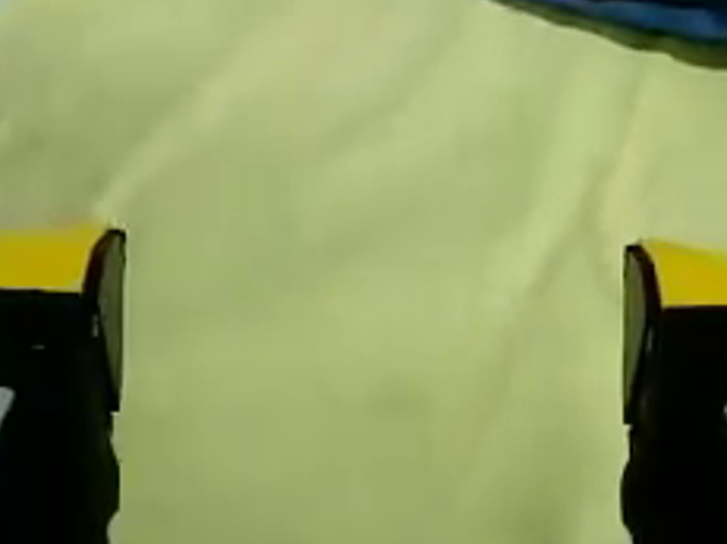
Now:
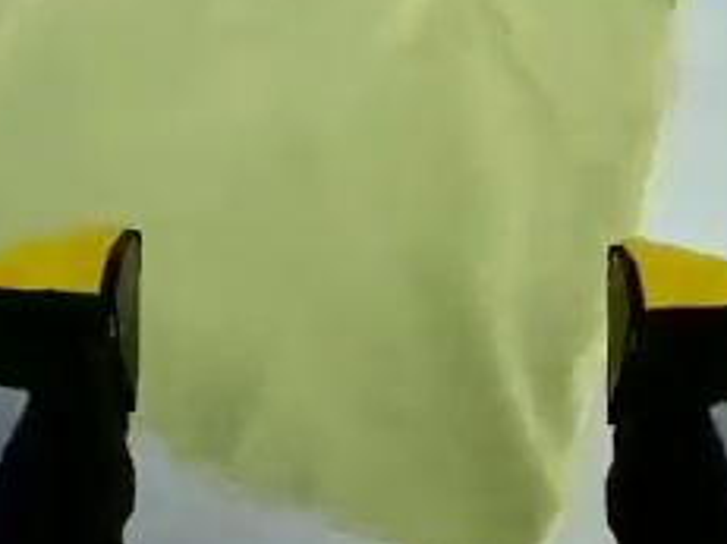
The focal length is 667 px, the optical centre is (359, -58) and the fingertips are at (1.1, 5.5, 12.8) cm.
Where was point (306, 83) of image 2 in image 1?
[406, 332]
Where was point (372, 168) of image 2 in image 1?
[471, 421]
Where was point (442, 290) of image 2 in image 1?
[535, 537]
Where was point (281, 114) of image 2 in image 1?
[378, 361]
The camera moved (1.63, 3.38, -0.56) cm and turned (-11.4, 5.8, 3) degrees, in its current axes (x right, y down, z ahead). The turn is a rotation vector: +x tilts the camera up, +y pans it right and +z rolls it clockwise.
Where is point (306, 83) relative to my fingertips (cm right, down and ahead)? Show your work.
Match in image 1: (406, 332)
Lens distortion: too large to triangulate
Depth by eye ≈ 18.2 cm
Right of the camera = (x − centre x) × depth / focal length = (306 − 359) × 18.2 / 667 = -1.4 cm
Down from the camera = (y − centre y) × depth / focal length = (83 − (-58)) × 18.2 / 667 = 3.8 cm
From the fingertips = (right, down, depth) − fingertips = (-1.4, 3.8, 18.2) − (1.1, 5.5, 12.8) = (-2.5, -1.7, 5.4) cm
Between the fingers? no
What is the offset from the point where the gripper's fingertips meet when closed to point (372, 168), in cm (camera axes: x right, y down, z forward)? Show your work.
Match in image 1: (471, 421)
Lens distortion: too large to triangulate
Depth by eye ≈ 16.2 cm
Right of the camera ≈ 0.3 cm
Down from the camera ≈ 5.7 cm
From the fingertips = (right, down, depth) − fingertips = (0.3, 5.7, 16.2) − (1.1, 5.5, 12.8) = (-0.8, 0.2, 3.4) cm
Between the fingers? no
